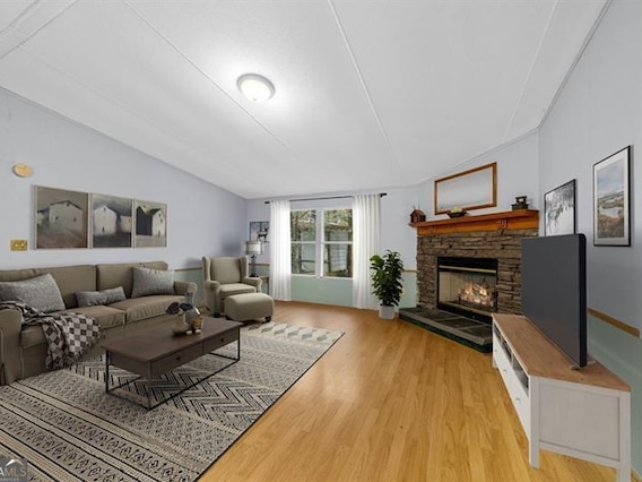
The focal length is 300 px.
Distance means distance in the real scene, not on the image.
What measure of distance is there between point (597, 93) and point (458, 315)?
2941mm

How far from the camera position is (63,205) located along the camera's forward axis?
11.5 ft

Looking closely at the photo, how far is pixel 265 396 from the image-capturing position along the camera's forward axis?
2.32m

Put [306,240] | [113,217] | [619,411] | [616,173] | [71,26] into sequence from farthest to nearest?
[306,240] > [113,217] > [71,26] > [616,173] > [619,411]

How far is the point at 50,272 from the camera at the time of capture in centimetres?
327

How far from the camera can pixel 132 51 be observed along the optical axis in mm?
2432

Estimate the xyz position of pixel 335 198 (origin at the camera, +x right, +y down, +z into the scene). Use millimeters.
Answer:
(264, -802, 5686)

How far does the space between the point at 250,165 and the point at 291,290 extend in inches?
104

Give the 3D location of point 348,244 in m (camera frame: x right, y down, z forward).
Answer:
(0.52, 0.08, 5.66)

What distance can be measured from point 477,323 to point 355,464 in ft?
9.01

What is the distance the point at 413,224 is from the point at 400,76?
107 inches

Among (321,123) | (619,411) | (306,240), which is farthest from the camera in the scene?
(306,240)

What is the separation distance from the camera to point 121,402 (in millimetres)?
2210

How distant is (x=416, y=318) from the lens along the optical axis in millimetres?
4190

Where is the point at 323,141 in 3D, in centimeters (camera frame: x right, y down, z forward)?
(3, -120, 364)

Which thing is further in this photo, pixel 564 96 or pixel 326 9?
pixel 564 96

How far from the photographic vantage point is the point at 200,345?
2.54m

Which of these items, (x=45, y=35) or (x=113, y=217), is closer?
(x=45, y=35)

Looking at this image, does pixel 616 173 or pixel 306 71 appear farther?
pixel 306 71

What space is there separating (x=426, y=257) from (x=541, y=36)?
3.16 meters

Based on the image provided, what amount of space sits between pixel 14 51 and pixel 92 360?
285 cm

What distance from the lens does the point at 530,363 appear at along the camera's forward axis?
1635 millimetres

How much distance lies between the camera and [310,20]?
196cm
